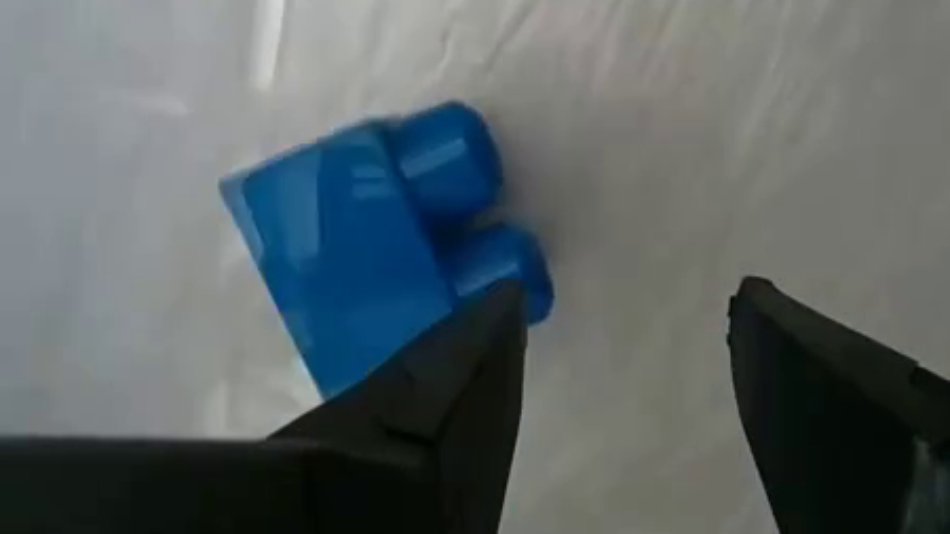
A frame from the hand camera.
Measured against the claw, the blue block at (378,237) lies left.
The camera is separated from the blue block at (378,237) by 15.1 cm.
